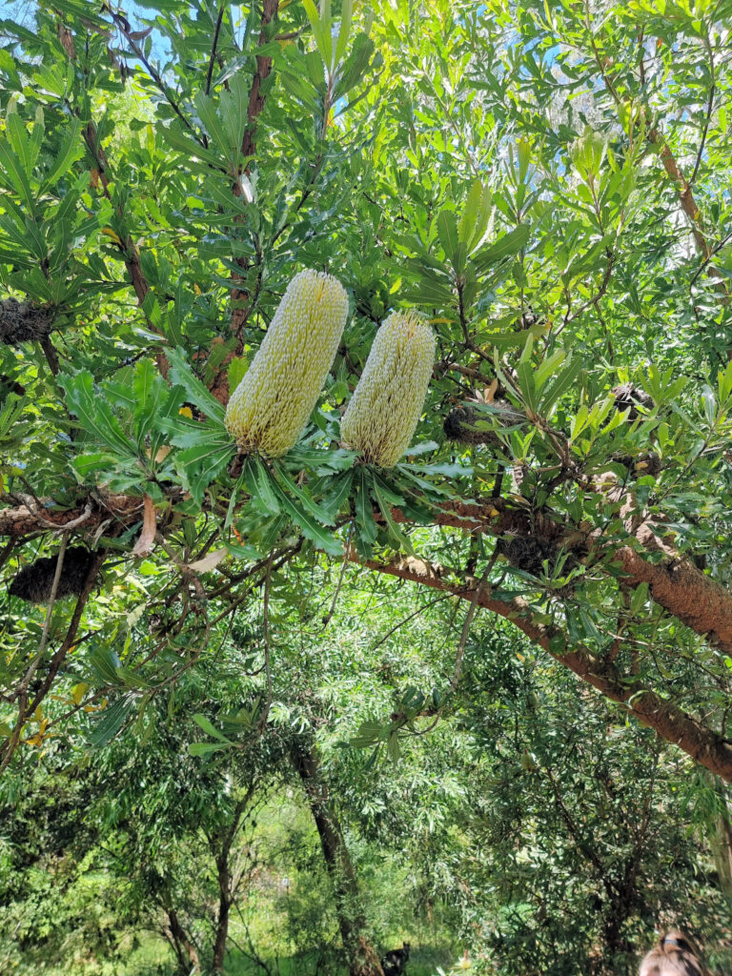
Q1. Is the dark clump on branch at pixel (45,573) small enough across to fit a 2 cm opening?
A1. no

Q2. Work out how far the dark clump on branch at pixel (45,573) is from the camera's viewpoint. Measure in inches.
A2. I'd estimate 37.0 in.

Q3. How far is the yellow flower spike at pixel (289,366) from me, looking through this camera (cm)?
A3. Close to 65.0 cm.

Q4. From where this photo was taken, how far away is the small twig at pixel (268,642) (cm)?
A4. The small twig at pixel (268,642) sits about 91.9 cm away.

